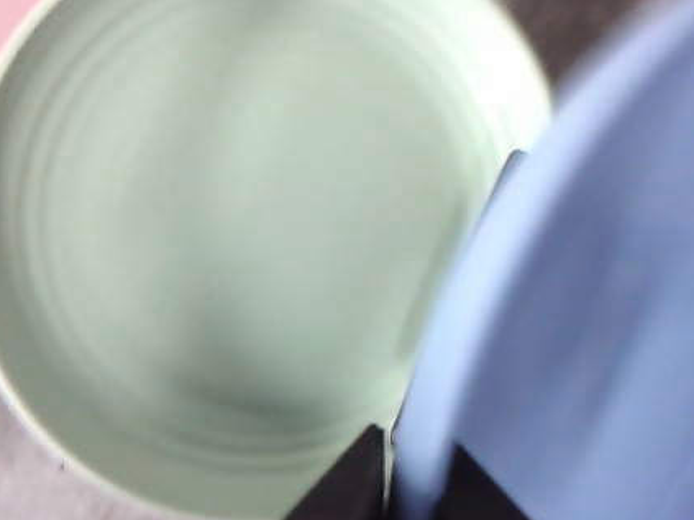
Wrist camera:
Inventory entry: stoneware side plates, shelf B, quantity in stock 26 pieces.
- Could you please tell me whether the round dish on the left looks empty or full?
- It looks empty
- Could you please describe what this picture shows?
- A blurry close-up shows a round, pale green dish with a blue, curved-edged object in front of it on the right, and dark parts that may belong to a gripper at the bottom.
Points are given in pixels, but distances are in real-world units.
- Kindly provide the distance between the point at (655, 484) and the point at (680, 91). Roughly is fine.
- The distance is about 0.09 metres.
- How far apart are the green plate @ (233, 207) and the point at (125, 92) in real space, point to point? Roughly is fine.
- Best guess: 0.05 metres.
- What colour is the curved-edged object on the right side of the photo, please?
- Blue
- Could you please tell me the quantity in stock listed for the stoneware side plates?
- 26 pieces
